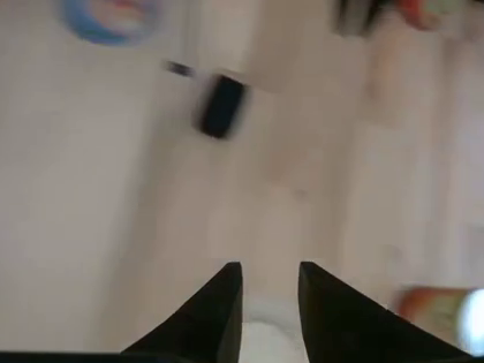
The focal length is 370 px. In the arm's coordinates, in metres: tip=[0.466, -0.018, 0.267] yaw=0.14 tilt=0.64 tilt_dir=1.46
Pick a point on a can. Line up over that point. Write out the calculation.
Can: at (482, 318)
Going straight down, the gripper lands at: (196, 301)
Offset right in the image ≈ 0.227 m
Offset up in the image ≈ -0.017 m
Image right, in the arm's axes = (cos(yaw), sin(yaw)) = (cos(0.14), sin(0.14)) = (0.990, 0.140)
Image up, in the arm's axes = (-sin(yaw), cos(yaw)) = (-0.140, 0.990)
Move = offset right · image right + offset up · image up = 0.227 · (0.990, 0.140) + (-0.017) · (-0.140, 0.990) = (0.227, 0.015) m
Goal = tip + move = (0.466, -0.018) + (0.227, 0.015) = (0.693, -0.003) m
Length of the move = √(0.227² + 0.015²) = 0.227 m
Lined up to begin with (within 0.02 m)? 0.227 ≥ 0.02, so no
